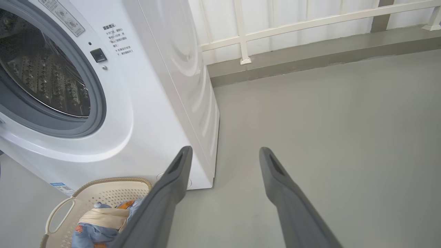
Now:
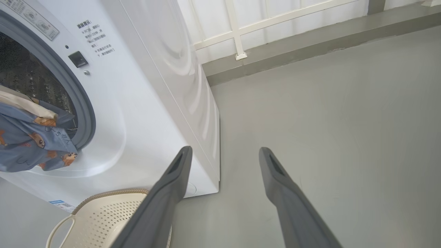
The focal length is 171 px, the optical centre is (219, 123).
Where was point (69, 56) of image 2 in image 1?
[91, 52]
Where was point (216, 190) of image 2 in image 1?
[210, 186]
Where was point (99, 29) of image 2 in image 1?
[122, 32]
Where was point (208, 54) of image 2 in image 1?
[214, 56]
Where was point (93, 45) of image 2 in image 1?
[114, 45]
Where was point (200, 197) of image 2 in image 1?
[195, 191]
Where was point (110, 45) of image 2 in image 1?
[129, 47]
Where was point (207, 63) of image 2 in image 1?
[212, 65]
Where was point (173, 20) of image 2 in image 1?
[185, 24]
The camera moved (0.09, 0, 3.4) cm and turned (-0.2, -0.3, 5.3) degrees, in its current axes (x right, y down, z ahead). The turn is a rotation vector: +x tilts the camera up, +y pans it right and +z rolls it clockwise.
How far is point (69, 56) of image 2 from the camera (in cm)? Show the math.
Same point in image 1: (91, 52)
Lens distortion: too large to triangulate
Estimated depth ≈ 25.7 cm
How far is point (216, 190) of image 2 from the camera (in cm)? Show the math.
Same point in image 1: (210, 186)
Lens distortion: small
Corrected for the turn = (210, 186) rotated by (0.2, 0.3, -5.3) degrees = (217, 186)
Disparity in y = 186 − 190 = -4 px, too small to triangulate
Estimated depth ≈ 48.6 cm
